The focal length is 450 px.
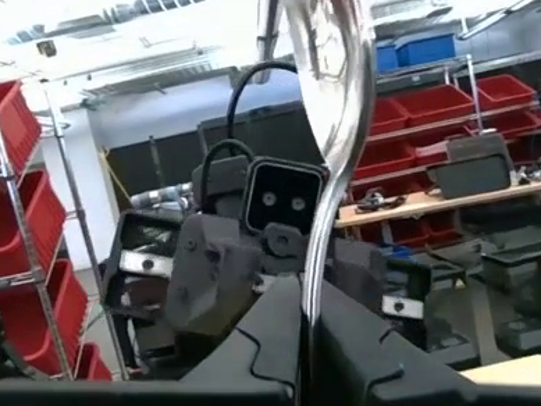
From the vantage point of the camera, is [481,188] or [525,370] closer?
[525,370]

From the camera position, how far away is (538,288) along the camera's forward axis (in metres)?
2.211

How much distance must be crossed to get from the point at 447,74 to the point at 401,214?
64.57 inches

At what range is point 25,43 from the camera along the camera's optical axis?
3720mm

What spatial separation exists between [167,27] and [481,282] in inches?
128.87

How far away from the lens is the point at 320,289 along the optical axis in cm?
9.0

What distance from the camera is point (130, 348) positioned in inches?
103.48

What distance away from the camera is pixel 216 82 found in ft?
14.964

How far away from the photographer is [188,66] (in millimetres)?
4420

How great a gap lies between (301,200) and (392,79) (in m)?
3.767

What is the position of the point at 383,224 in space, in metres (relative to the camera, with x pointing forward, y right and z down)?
(3.184, 0.789, 0.152)

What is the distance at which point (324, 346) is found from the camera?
0.078 m

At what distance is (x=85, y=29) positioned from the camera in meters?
3.762

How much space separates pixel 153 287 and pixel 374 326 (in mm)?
182

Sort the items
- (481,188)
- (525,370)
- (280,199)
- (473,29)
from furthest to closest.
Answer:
1. (473,29)
2. (481,188)
3. (525,370)
4. (280,199)

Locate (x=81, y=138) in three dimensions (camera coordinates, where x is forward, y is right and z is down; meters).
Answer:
(4.465, -1.911, -0.652)

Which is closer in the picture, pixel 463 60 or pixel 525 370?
pixel 525 370
